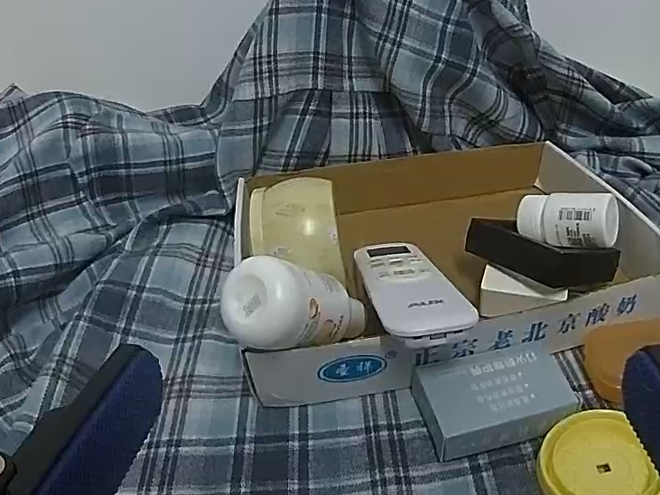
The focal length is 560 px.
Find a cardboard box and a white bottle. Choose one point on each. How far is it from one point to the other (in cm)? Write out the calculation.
Cardboard box: at (487, 403), depth ≈ 22.5 cm
White bottle: at (282, 304), depth ≈ 21.7 cm
Difference across the image ≈ 9.7 cm
Depth difference = 22.5 - 21.7 = 0.8 cm
Distance = sqrt(difference across the image^2 + depth difference^2) = sqrt(9.7^2 + 0.8^2) = 9.7 cm
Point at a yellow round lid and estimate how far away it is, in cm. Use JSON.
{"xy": [598, 476], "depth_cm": 19.8}
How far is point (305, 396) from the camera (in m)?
0.25
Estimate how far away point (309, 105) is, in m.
0.38
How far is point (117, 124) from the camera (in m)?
0.39
